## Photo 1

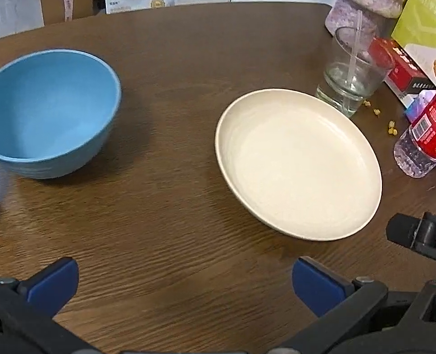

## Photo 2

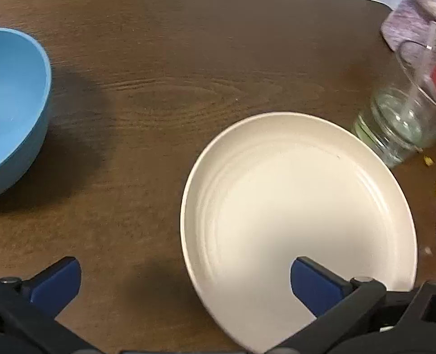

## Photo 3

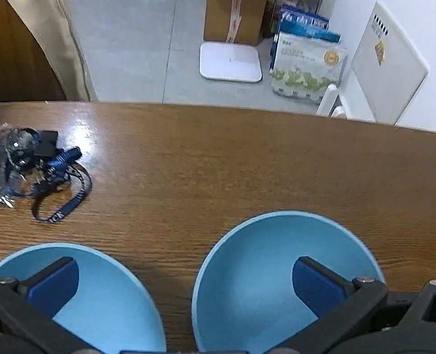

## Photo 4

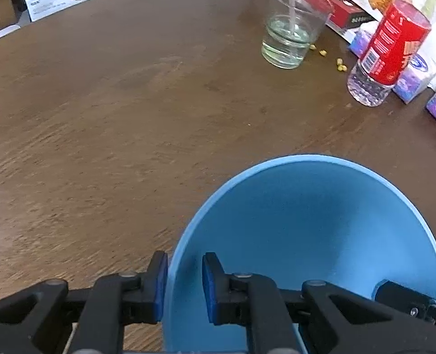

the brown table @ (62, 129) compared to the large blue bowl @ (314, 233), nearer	the large blue bowl
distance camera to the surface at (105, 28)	18.0 inches
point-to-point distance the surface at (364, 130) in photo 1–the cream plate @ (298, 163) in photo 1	5.7 inches
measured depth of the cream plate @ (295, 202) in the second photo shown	10.8 inches
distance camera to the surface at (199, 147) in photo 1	14.8 inches
